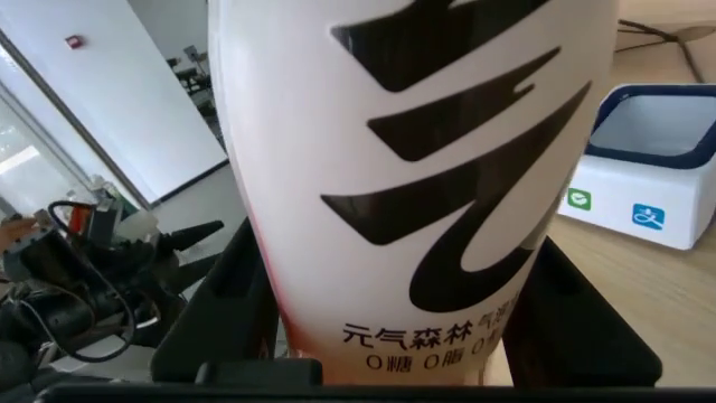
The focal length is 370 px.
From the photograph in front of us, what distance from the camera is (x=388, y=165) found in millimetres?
52

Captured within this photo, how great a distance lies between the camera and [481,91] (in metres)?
0.05

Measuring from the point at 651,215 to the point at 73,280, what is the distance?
20.69 inches

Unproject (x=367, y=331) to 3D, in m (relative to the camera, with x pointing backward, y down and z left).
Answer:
(-0.072, 0.026, -0.002)

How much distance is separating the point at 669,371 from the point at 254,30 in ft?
0.89

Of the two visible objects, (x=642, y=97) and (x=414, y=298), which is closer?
(x=414, y=298)

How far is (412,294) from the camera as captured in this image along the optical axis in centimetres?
6.6

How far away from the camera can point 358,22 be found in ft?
0.14

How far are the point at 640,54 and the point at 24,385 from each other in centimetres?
82.1

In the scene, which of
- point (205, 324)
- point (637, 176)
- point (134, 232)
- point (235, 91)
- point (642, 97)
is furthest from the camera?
point (134, 232)

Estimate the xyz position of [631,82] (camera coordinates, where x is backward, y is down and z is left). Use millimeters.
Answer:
(-451, -147, -336)

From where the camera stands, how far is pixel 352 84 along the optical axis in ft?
0.15

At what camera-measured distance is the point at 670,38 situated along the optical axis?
0.49m

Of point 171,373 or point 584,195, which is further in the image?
point 584,195

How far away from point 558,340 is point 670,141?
0.27 m

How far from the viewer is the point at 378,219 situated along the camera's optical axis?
57 mm

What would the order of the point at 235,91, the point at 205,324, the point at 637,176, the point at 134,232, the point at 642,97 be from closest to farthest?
1. the point at 235,91
2. the point at 205,324
3. the point at 637,176
4. the point at 642,97
5. the point at 134,232

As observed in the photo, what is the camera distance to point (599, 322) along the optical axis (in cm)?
7.3

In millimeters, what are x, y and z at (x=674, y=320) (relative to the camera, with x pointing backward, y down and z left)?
(-223, 72, -191)

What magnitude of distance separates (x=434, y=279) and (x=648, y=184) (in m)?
0.26

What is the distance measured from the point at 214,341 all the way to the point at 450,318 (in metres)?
0.04

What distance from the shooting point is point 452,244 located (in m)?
0.06

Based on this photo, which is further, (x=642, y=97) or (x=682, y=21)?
(x=682, y=21)
